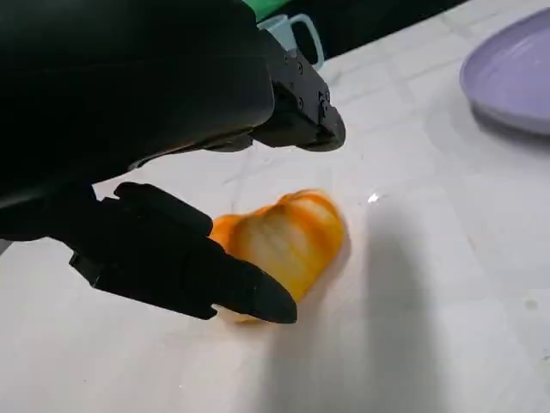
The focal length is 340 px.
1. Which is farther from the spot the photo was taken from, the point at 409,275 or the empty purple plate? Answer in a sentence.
Of the two, the point at 409,275 and the empty purple plate, the farther is the empty purple plate.
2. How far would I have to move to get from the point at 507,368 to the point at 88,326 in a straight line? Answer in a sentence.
The actual distance between the point at 507,368 and the point at 88,326 is close to 29.2 cm.
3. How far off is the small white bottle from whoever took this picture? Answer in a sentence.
I can't see the small white bottle here.
